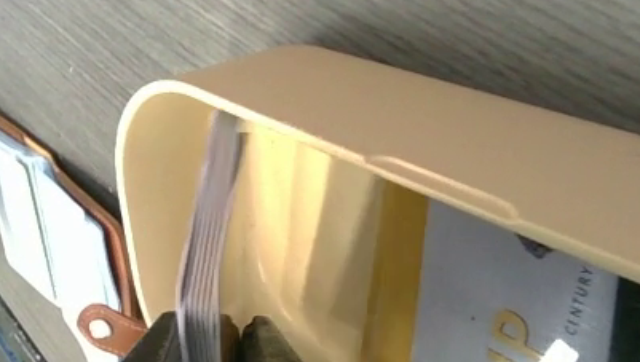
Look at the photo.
Prompt: Determine whether point (0, 70) is positioned at a distance of less than 7in from the camera. Reply YES or NO.
Response: NO

Prompt: which one closer to camera, point (0, 114) or point (425, 275)? Tell me briefly.
Response: Depth-wise, of point (0, 114) and point (425, 275), the nearer is point (425, 275).

Prompt: Which one's nearer, point (500, 139) or point (409, 26)? Tell me briefly.
Response: Depth-wise, of point (500, 139) and point (409, 26), the nearer is point (500, 139).

Prompt: What's the depth of point (304, 136) in this frame? Tell me briefly.
Response: Point (304, 136) has a depth from the camera of 4.6in.

Prompt: What's the spatial distance between point (304, 136) and point (500, 139)? Tell me briefly.
Response: A string stretched from point (304, 136) to point (500, 139) would measure 1.2in.

Prompt: What's the range from the camera to point (498, 107)? Tell me briefly.
Response: Point (498, 107) lies at roughly 5.0in from the camera.

